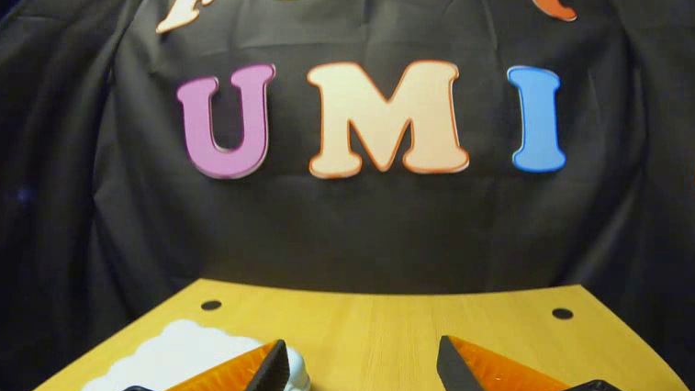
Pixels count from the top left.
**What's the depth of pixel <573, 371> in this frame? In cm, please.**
29.0 centimetres

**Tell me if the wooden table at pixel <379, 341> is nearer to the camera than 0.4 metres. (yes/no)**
no

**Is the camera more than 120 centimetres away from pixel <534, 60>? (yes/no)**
no

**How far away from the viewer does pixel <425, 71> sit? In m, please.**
0.591 metres

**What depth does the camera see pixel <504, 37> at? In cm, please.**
55.8 centimetres

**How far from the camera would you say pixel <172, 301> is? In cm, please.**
64.0 centimetres

